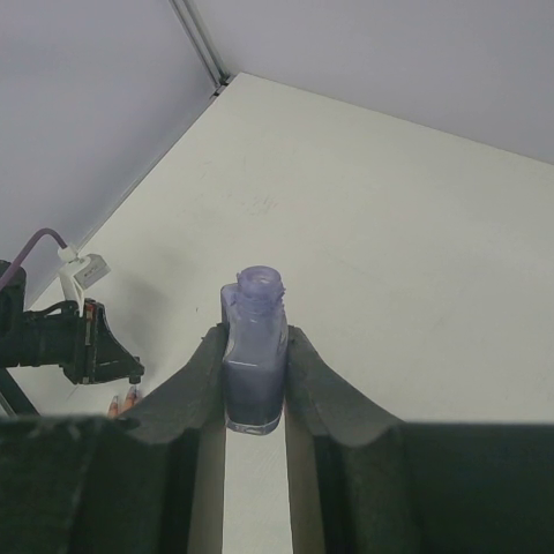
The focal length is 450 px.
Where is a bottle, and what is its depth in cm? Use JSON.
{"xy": [254, 317], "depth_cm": 12.7}
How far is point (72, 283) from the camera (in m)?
0.528
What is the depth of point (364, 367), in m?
0.549
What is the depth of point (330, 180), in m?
0.698
